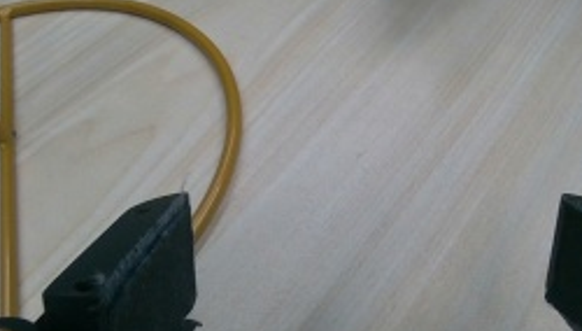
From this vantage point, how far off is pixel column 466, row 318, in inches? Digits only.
5.1
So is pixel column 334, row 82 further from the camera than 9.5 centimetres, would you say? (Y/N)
Y
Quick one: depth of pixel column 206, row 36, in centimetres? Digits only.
20.4
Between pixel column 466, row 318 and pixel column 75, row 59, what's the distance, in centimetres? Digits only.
17.2
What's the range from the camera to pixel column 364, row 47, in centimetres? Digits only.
19.4
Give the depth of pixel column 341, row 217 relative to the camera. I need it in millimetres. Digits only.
152
